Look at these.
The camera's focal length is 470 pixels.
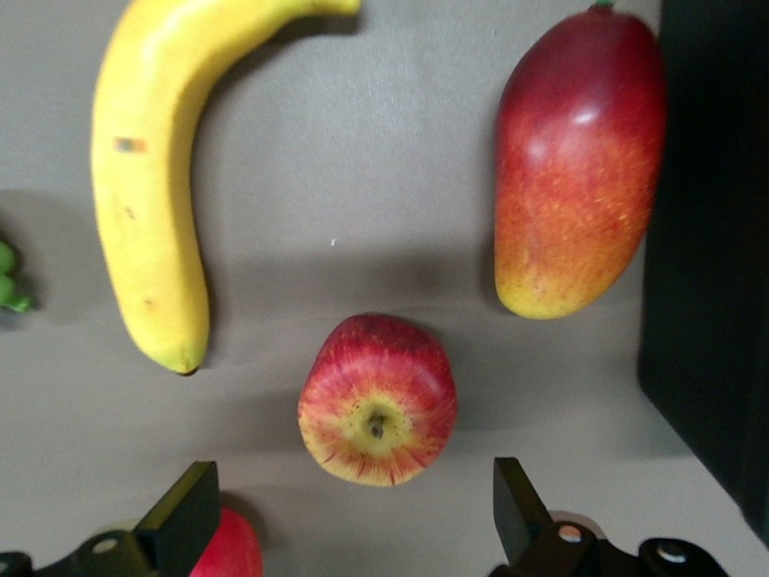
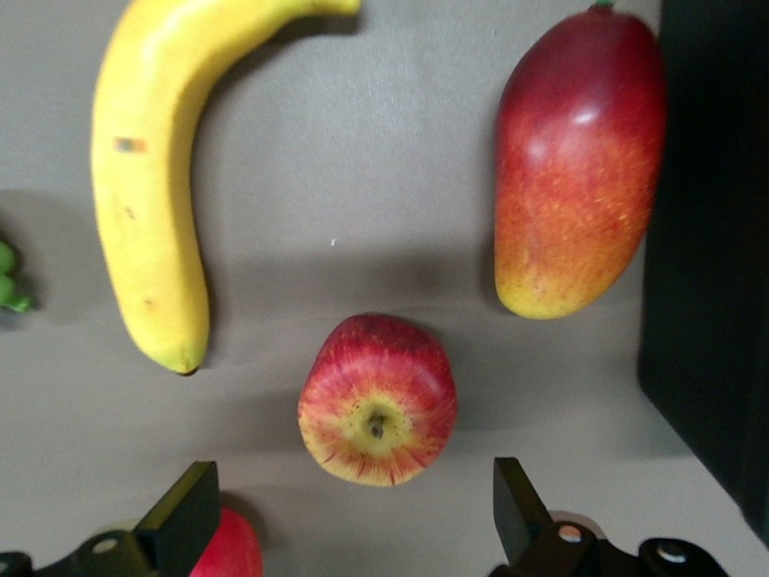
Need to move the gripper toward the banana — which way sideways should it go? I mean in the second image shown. Left.
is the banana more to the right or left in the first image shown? Left.
